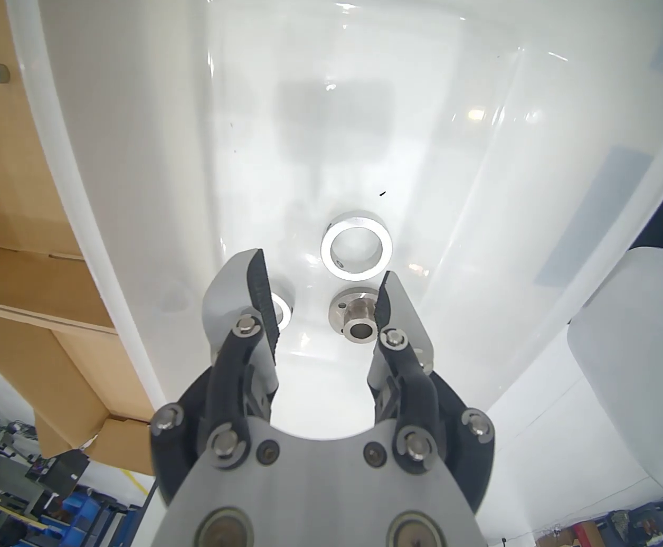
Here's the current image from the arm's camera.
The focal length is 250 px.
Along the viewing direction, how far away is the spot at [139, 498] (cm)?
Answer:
328.5 cm
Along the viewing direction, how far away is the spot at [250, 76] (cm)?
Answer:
13.9 cm
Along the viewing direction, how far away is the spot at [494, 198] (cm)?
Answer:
17.0 cm
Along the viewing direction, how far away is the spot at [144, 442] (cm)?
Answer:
35.6 cm
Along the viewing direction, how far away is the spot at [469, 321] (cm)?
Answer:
23.0 cm
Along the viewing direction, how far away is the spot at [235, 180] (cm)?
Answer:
17.0 cm
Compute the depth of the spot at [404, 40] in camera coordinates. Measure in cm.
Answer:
12.8 cm
